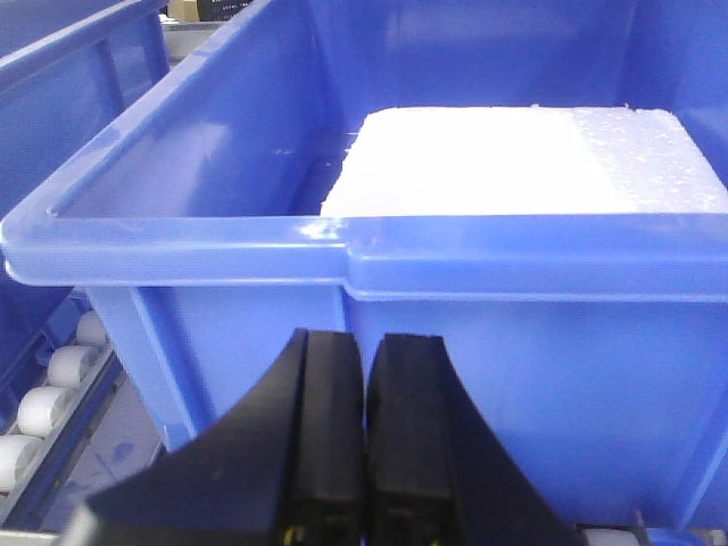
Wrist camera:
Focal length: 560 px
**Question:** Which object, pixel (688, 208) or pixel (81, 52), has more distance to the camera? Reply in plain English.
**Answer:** The farther one is pixel (81, 52).

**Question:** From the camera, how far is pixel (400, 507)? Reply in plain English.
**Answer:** It's 3.0 inches away.

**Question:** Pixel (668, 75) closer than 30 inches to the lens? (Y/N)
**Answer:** Y

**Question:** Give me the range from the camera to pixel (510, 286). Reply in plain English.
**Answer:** Estimated at 5.9 inches.

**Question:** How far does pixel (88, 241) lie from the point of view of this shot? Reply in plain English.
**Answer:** That's 6.7 inches.

